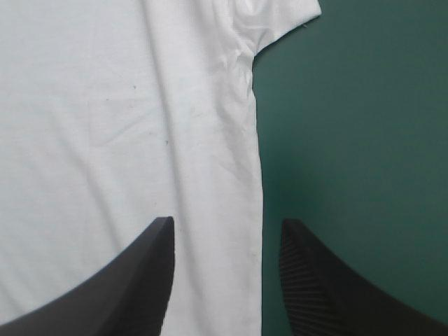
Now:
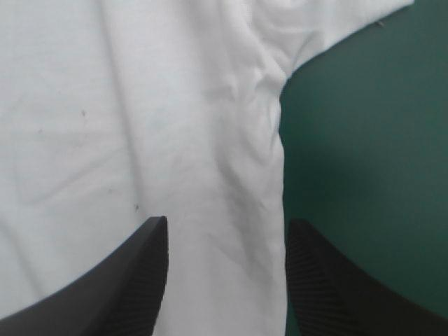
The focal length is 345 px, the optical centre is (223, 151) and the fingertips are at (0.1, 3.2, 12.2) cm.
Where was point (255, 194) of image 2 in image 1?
[239, 124]
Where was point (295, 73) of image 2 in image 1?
[258, 52]
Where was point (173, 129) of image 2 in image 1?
[190, 91]
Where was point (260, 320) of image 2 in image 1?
[246, 206]
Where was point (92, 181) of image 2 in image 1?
[139, 128]
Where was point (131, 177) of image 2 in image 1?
[164, 123]
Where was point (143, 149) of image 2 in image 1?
[172, 103]
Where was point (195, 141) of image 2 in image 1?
[203, 98]
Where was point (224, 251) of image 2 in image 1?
[222, 165]
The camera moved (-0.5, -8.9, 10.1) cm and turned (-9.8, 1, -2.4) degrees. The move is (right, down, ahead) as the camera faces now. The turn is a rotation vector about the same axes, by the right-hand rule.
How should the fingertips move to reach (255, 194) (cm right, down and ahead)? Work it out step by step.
Same point in image 1: (239, 124)
Lens distortion: small
With the camera's turn undone = (239, 124) rotated by (9.8, -1, 2.4) degrees = (236, 64)
Disparity in y = 64 - 194 = -130 px
Pixels from centre = 64 - 151 = -87 px
Depth = (focal length * move down - pixels from centre * move ahead) / disparity = (345 * (-8.9) - (-87) * 10.1) / (-130) = (-3070.5 - (-878.7)) / (-130) = -2191.8 / (-130) = 16.9 cm
Right of the camera = (x - centre x) * depth / focal length = (255 - 223) * 16.9 / 345 = 1.6 cm
Down from the camera = (y - centre y) * depth / focal length = (194 - 151) * 16.9 / 345 = 2.1 cm
From the fingertips = (right, down, depth) - fingertips = (1.6, 2.1, 16.9) - (0.1, 3.2, 12.2) = (1.5, -1.1, 4.7) cm
Between the fingers? no
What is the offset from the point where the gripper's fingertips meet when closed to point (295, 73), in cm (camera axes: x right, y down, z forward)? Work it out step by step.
Same point in image 1: (258, 52)
Lens distortion: small
With the camera's turn undone = (258, 52) rotated by (9.8, -1, 2.4) degrees = (260, -14)
Disparity in y = -14 - 73 = -87 px
Pixels from centre = -14 - 151 = -165 px
Depth = (focal length * move down - pixels from centre * move ahead) / disparity = (345 * (-8.9) - (-165) * 10.1) / (-87) = (-3070.5 - (-1666.5)) / (-87) = -1404 / (-87) = 16.1 cm
Right of the camera = (x - centre x) * depth / focal length = (295 - 223) * 16.1 / 345 = 3.4 cm
Down from the camera = (y - centre y) * depth / focal length = (73 - 151) * 16.1 / 345 = -3.6 cm
From the fingertips = (right, down, depth) - fingertips = (3.4, -3.6, 16.1) - (0.1, 3.2, 12.2) = (3.3, -6.8, 3.9) cm
Between the fingers? no
